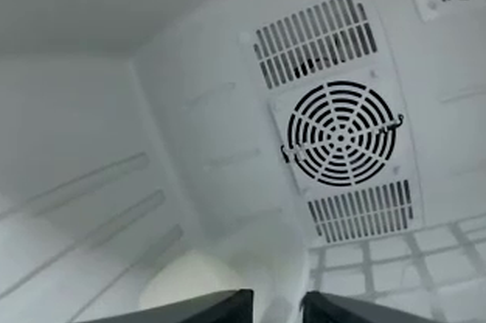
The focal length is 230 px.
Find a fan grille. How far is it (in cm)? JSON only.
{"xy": [343, 140], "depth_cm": 17.3}
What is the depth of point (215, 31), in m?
0.172
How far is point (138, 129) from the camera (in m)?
0.204
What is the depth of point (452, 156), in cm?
16.2
